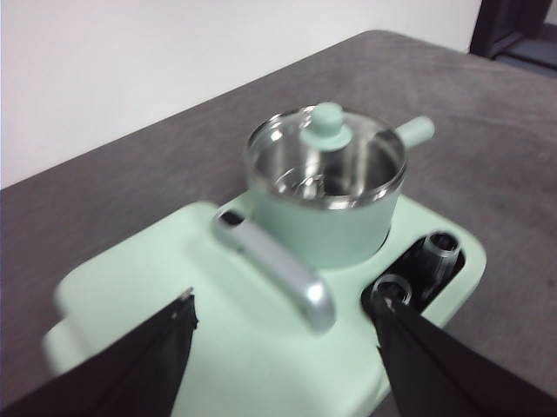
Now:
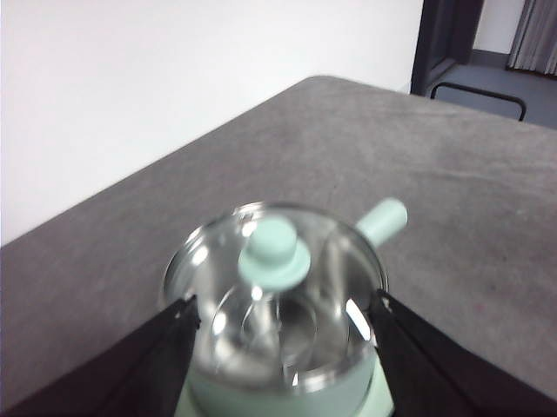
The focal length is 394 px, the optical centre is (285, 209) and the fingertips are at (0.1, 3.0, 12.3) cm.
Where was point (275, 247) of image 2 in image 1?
[328, 119]
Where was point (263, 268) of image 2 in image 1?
[316, 136]
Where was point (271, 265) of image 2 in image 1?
[323, 134]
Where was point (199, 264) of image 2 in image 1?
[274, 141]
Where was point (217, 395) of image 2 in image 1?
[276, 210]
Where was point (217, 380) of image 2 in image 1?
[278, 196]
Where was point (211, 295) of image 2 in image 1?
[279, 164]
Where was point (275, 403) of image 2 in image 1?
[314, 214]
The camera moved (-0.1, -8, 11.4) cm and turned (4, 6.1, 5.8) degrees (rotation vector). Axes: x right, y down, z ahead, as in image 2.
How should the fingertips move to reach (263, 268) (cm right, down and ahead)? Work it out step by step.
Same point in image 1: (316, 136)
Lens distortion: small
With the camera's turn undone = (316, 136) rotated by (-4, -6.1, -5.8) degrees = (268, 164)
Parallax in y = 164 − 268 = -104 px
Pixels from centre = 164 − 209 = -45 px
Depth = (focal length × move down − pixels from centre × move ahead) ÷ parallax = (394 × (-8) − (-45) × 11.4) ÷ (-104) = (-3152 − (-513)) ÷ (-104) = -2639 ÷ (-104) = 25.4 cm
Right of the camera = (x − centre x) × depth ÷ focal length = (263 − 285) × 25.4 ÷ 394 = -1.4 cm
Down from the camera = (y − centre y) × depth ÷ focal length = (268 − 209) × 25.4 ÷ 394 = 3.8 cm
From the fingertips = (right, down, depth) − fingertips = (-1.4, 3.8, 25.4) − (0.1, 3.0, 12.3) = (-1.5, 0.8, 13.1) cm
Between the fingers? no
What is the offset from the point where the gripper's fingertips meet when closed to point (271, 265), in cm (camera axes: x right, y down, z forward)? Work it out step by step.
Same point in image 1: (323, 134)
Lens distortion: small
With the camera's turn undone = (323, 134) rotated by (-4, -6.1, -5.8) degrees = (275, 161)
Parallax in y = 161 − 265 = -104 px
Pixels from centre = 161 − 209 = -48 px
Depth = (focal length × move down − pixels from centre × move ahead) ÷ parallax = (394 × (-8) − (-48) × 11.4) ÷ (-104) = (-3152 − (-547.2)) ÷ (-104) = -2604.8 ÷ (-104) = 25.0 cm
Right of the camera = (x − centre x) × depth ÷ focal length = (271 − 285) × 25.0 ÷ 394 = -0.9 cm
Down from the camera = (y − centre y) × depth ÷ focal length = (265 − 209) × 25.0 ÷ 394 = 3.6 cm
From the fingertips = (right, down, depth) − fingertips = (-0.9, 3.6, 25.0) − (0.1, 3.0, 12.3) = (-1.0, 0.6, 12.7) cm
Between the fingers? no
